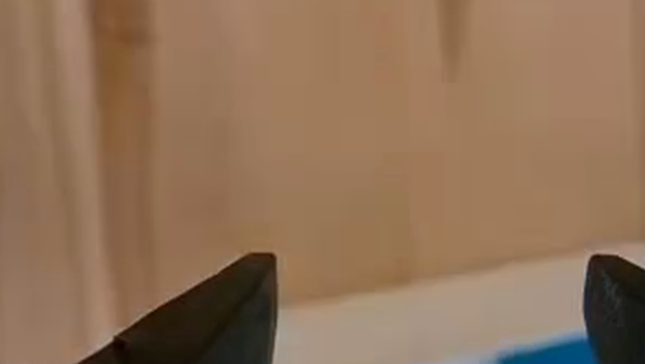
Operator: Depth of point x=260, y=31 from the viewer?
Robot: ~19.9 cm.
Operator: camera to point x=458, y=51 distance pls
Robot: ~21.5 cm.
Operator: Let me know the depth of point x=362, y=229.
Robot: ~21.1 cm.
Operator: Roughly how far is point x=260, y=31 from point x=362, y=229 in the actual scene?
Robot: ~6.5 cm.
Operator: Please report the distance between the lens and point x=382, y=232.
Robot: ~21.2 cm.
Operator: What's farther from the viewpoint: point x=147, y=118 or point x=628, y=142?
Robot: Point x=628, y=142.
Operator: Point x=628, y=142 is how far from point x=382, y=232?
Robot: ~9.4 cm.
